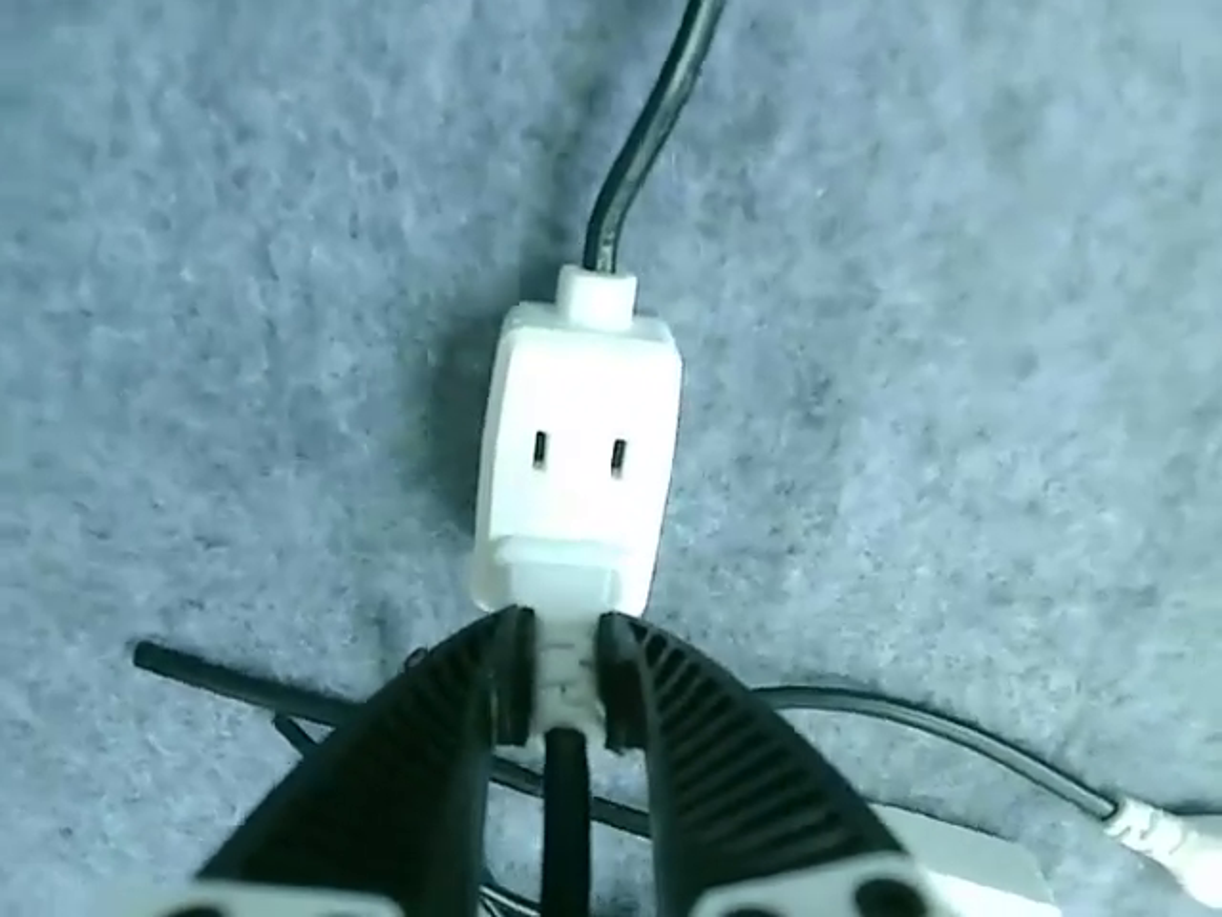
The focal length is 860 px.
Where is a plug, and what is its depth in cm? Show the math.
Location: (587, 371)
Endpoints: (557, 608), (599, 274)
Apparent span = √((599 - 557)² + (608 - 274)²) = 337 px
True span ≈ 4.8 cm
Depth = focal length × true span / apparent span = 860 × 4.8 / 337 = 12.2 cm
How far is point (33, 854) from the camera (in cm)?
18.1
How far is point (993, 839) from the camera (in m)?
0.18
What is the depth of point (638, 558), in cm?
12.6
